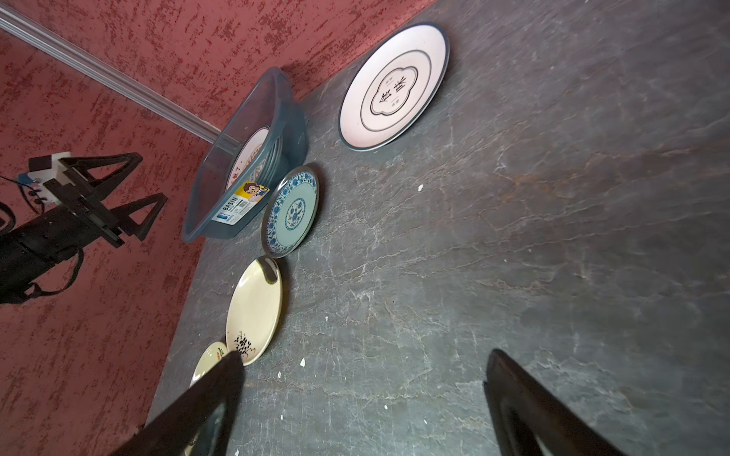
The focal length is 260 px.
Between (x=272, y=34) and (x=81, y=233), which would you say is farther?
(x=272, y=34)

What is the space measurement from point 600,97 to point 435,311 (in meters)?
0.204

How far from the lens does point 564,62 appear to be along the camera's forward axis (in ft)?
0.729

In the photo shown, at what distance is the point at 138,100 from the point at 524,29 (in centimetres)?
85.5

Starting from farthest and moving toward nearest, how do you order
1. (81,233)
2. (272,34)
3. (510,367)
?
(272,34)
(81,233)
(510,367)

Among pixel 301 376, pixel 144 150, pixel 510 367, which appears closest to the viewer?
pixel 510 367

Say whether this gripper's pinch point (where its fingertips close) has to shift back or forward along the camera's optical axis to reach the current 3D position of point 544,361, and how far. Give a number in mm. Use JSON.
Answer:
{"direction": "forward", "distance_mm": 75}

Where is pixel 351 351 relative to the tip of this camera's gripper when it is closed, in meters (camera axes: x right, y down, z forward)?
(-0.009, 0.079, 0.178)

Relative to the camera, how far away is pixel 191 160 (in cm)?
75.6

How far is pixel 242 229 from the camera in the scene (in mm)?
556

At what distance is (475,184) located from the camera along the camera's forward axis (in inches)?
9.51

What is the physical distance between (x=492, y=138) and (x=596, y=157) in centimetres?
8.1

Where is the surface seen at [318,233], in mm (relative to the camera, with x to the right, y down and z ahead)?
(-62, 16, 377)

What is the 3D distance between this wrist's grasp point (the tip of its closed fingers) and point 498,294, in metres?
0.151

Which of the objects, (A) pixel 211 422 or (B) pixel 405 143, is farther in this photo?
(B) pixel 405 143

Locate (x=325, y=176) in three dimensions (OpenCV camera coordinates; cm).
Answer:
(-5.7, -6.8, 41.4)

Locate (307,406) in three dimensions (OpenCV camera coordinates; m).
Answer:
(-0.060, 0.195, 0.288)

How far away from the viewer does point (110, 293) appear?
0.591m

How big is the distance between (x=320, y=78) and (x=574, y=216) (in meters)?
0.538

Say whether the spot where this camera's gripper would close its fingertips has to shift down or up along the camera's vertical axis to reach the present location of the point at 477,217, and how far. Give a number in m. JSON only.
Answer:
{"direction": "up", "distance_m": 0.054}

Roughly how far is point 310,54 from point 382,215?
39.0 centimetres

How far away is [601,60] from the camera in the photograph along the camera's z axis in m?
0.204

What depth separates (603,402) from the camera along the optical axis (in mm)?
147

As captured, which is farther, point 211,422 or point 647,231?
point 647,231

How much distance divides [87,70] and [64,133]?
15.1cm

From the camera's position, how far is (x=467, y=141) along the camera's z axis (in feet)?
0.857

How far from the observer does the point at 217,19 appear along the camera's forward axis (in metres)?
0.473
